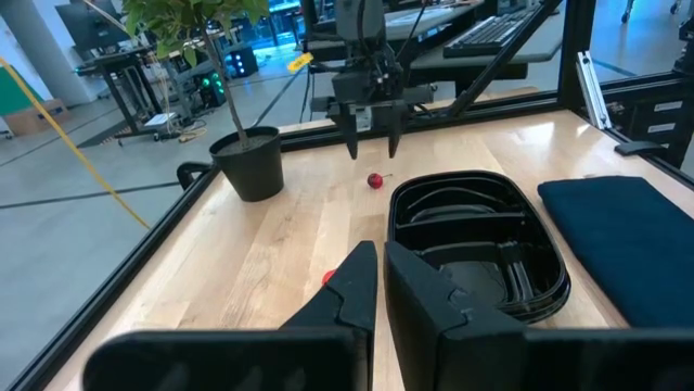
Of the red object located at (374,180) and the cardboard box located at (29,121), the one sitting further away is the cardboard box.
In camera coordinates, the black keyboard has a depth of 92.5 cm.
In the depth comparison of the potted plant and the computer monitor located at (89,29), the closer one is the potted plant.
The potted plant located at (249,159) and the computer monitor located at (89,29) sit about 473.6 cm from each other.
